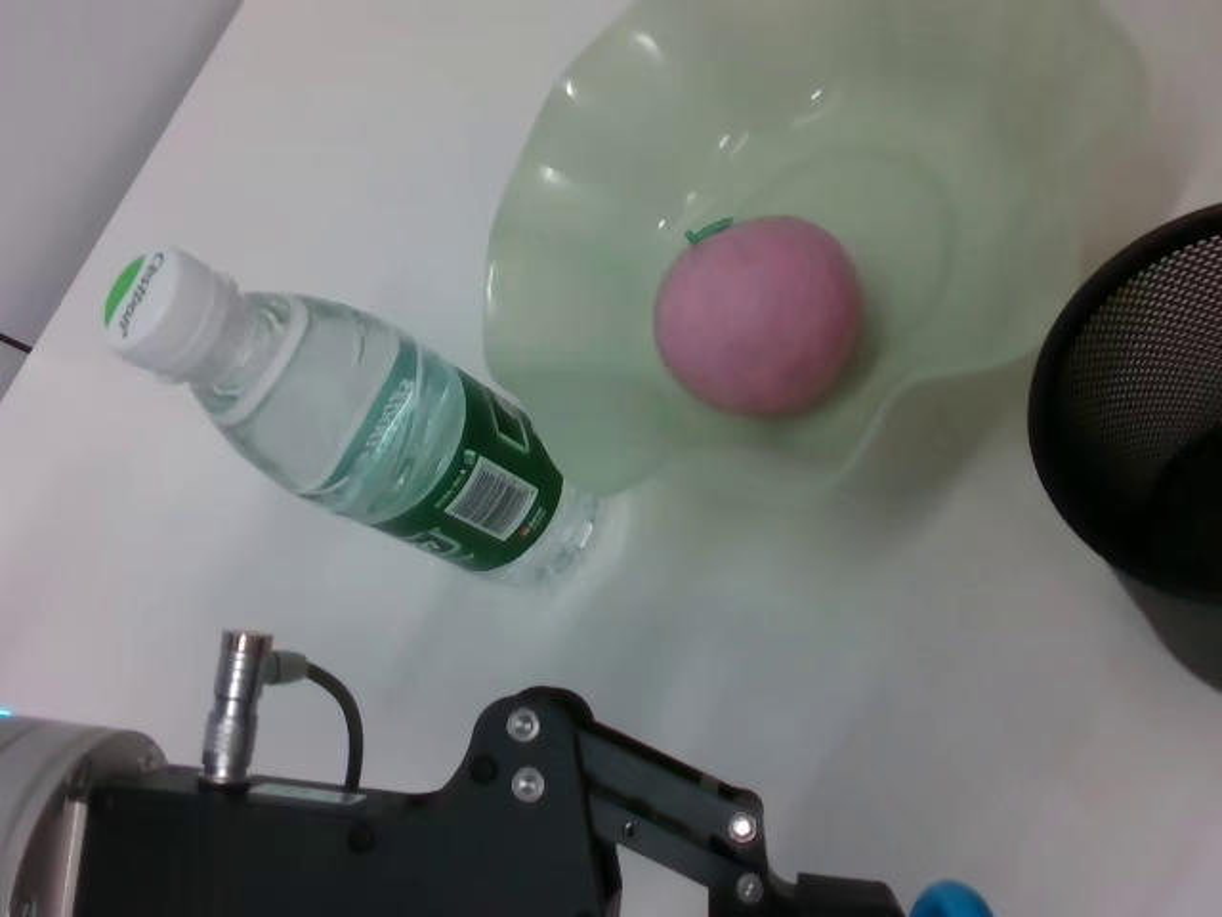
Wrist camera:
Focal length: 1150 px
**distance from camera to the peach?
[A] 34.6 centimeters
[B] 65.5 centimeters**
A

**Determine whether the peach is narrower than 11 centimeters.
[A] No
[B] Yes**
B

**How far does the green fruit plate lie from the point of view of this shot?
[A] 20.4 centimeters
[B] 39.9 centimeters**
B

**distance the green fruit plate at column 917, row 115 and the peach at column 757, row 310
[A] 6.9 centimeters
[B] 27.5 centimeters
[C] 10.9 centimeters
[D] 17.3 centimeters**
C

